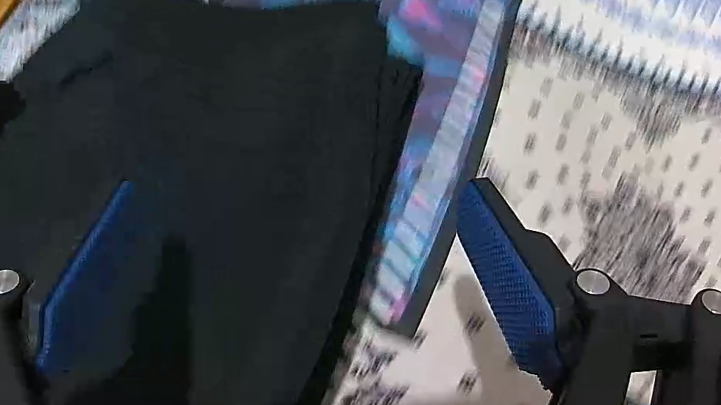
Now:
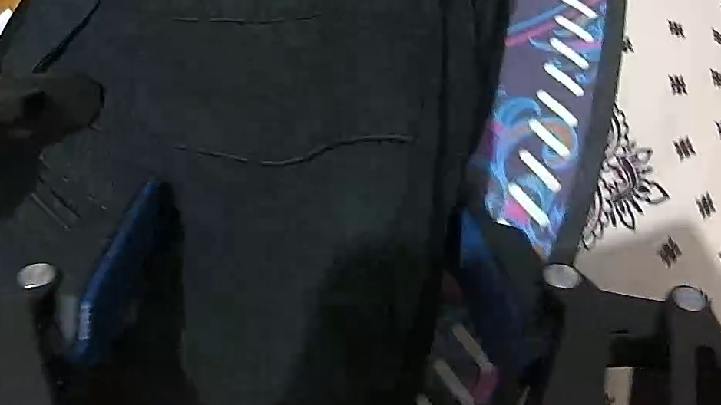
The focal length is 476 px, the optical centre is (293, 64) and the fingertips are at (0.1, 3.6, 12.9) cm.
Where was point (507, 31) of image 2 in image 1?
[415, 105]
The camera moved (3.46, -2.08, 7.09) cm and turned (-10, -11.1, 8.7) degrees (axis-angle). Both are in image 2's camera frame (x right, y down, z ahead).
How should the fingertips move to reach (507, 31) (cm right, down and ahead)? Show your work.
Same point in image 1: (415, 105)
Lens distortion: noticeable, but triangulation still works here
With the camera's turn undone = (415, 105) rotated by (10, 11.1, -8.7) degrees = (519, -6)
Shift in y = -6 − 31 = -37 px
Pixels from centre = -6 − 64 = -70 px
Depth = (focal length × move down − pixels from centre × move ahead) ÷ shift = (476 × (-2.08) − (-70) × 7.09) ÷ (-37) = (-990.08 − (-496.3)) ÷ (-37) = -493.78 ÷ (-37) = 13.3 cm
Right of the camera ≈ 6.5 cm
Down from the camera ≈ -1.0 cm
Offset = (right, down, depth) − fingertips = (6.5, -1.0, 13.3) − (0.1, 3.6, 12.9) = (6.4, -4.6, 0.4) cm
Would closing now pinch that exact spot? no
